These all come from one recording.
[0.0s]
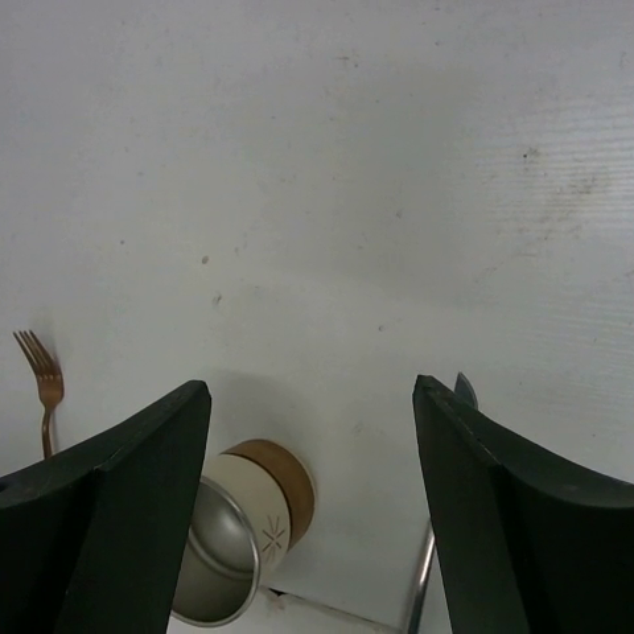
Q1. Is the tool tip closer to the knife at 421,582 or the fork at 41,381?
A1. The knife.

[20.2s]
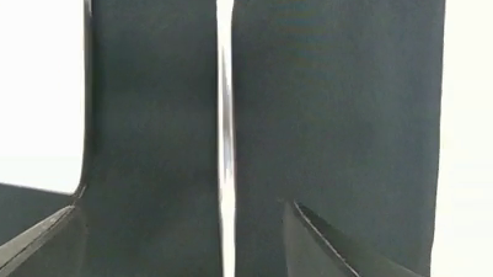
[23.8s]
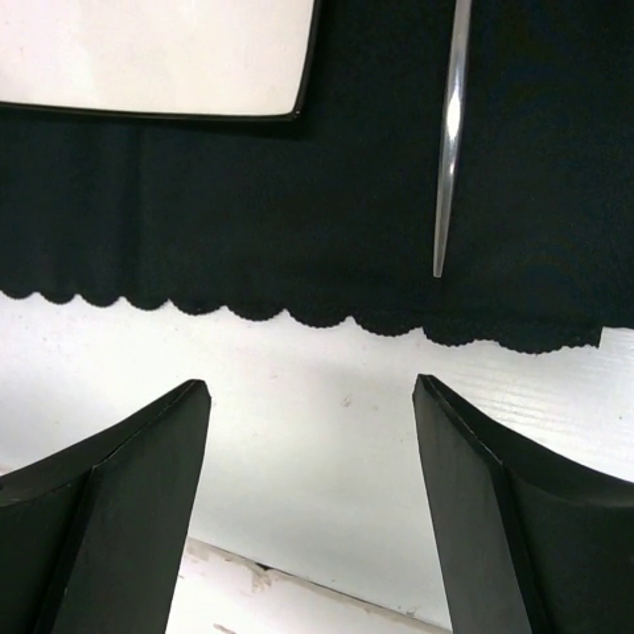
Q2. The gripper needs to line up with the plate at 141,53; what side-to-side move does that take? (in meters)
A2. 0.087 m left.

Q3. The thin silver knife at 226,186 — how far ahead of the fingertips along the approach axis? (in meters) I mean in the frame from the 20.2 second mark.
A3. 0.052 m.

